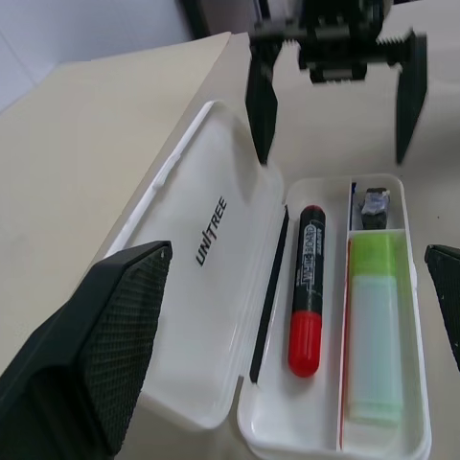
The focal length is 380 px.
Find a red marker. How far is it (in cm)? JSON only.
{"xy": [306, 321], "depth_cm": 20.4}
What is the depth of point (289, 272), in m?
0.25
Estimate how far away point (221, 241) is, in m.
0.20
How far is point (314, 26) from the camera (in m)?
0.21
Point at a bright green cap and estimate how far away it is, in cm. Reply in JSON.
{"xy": [372, 251], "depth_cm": 23.9}
